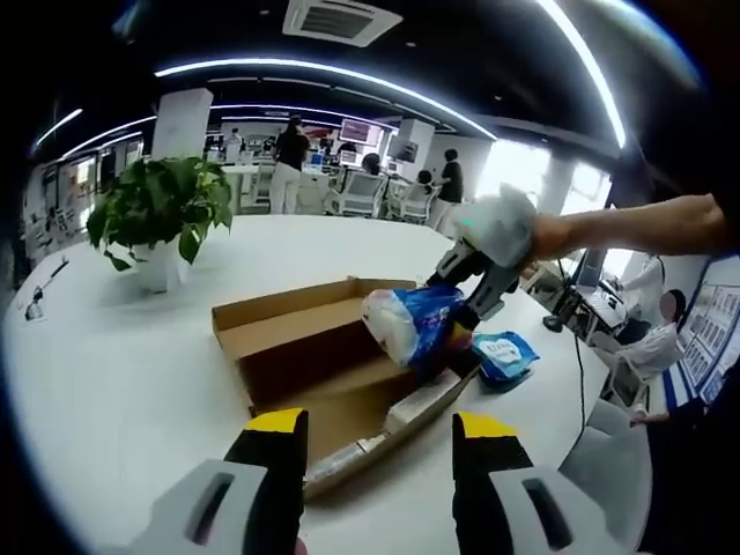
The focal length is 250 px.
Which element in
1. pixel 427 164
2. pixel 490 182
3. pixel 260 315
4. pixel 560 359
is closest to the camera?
pixel 260 315

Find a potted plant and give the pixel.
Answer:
[156, 214]

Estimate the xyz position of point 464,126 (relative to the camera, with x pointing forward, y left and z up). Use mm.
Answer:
(4048, -1802, 3762)

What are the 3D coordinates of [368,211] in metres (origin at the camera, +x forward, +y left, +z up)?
(2.788, 0.152, 1.075)

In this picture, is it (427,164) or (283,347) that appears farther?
(427,164)

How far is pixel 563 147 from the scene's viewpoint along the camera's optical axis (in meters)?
2.908

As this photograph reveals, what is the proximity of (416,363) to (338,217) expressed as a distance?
94.8cm

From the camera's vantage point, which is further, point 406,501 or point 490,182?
point 490,182

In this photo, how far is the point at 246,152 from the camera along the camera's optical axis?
384.1 cm

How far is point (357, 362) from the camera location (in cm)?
37.7

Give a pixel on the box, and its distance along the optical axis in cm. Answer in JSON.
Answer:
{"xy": [337, 359], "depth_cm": 34.2}

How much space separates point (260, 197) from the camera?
248.9 cm

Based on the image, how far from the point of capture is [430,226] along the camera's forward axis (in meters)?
3.457

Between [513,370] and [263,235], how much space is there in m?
0.803

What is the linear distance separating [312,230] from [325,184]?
227.8 centimetres

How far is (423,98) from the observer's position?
313.0 centimetres

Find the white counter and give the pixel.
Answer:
(127, 382)

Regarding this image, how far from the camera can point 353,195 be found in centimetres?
257.7

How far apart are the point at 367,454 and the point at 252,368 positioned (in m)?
0.157

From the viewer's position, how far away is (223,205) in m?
0.412
